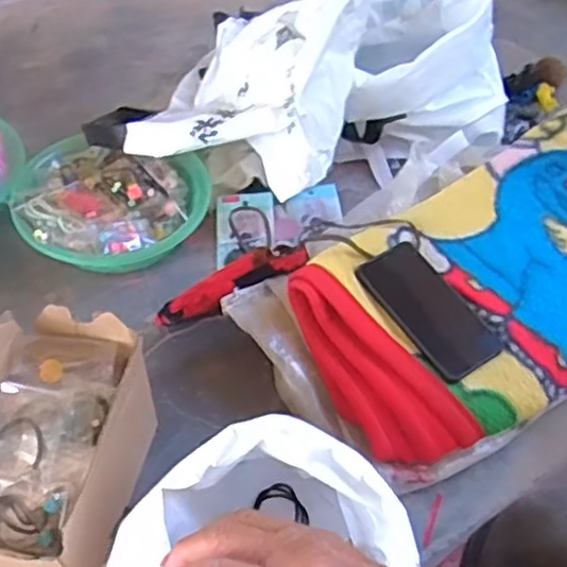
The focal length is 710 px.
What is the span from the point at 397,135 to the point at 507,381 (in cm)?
44.8

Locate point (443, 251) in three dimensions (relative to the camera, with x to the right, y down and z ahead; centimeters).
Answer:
(18.5, -3.6, 82.9)

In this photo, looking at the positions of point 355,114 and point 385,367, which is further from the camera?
point 355,114

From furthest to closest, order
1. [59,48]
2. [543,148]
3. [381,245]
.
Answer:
[59,48] > [543,148] > [381,245]

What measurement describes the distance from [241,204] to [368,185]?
0.201 metres

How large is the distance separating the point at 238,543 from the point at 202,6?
1.195m

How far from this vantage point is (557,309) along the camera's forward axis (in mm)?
785

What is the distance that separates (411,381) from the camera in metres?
0.728

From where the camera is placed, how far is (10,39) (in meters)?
1.283

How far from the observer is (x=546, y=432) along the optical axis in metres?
0.778

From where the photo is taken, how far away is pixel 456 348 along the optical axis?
29.25 inches

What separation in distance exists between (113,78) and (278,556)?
997 millimetres

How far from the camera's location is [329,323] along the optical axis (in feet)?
2.451

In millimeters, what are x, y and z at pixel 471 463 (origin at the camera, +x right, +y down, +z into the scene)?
(199, 190, 736)

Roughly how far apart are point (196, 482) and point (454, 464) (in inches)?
12.16

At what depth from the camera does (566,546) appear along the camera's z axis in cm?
42.3

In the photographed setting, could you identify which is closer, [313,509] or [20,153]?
[313,509]

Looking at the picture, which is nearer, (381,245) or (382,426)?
(382,426)

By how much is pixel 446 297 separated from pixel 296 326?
166 millimetres

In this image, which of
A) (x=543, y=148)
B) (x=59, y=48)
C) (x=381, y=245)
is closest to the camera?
(x=381, y=245)

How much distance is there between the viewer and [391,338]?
0.746 metres

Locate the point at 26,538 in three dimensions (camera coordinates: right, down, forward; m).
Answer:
(-0.202, 0.201, 0.543)

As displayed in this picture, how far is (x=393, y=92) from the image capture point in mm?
973
